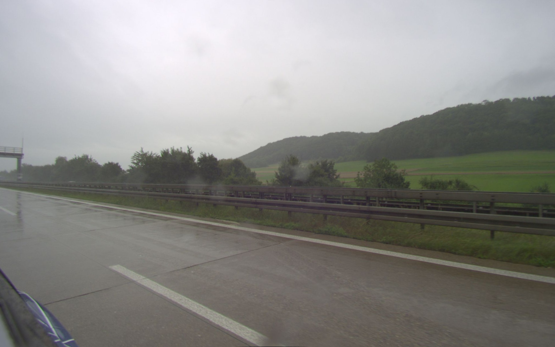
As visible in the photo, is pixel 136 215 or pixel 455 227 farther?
pixel 136 215

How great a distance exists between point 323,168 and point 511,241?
212 ft

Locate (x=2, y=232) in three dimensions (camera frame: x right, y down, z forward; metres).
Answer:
(-7.92, 1.69, 8.45)

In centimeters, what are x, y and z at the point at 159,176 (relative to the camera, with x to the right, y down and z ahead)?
(-2563, 82, 6473)

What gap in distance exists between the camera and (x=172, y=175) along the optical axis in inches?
2515

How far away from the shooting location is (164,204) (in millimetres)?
14141

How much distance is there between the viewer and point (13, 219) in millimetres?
11304

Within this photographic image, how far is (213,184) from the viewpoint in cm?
5216

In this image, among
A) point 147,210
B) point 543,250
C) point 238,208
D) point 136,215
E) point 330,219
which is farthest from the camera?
point 147,210

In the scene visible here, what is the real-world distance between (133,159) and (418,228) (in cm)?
7096

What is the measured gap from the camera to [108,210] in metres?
14.9

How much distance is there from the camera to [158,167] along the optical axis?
64948 millimetres

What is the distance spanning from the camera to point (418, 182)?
29.9 metres

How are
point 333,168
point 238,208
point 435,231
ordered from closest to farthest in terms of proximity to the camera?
1. point 435,231
2. point 238,208
3. point 333,168

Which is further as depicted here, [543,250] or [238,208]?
[238,208]

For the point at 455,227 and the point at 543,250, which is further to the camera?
the point at 455,227

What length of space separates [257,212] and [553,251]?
719 cm

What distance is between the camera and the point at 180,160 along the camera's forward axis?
5800cm

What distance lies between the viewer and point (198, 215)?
37.4ft

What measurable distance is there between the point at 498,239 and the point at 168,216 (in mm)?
11211

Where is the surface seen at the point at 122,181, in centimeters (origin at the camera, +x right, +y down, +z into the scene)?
(-4028, 231, 7727)

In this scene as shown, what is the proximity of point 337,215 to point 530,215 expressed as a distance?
483cm

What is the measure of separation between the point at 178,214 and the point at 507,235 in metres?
11.0
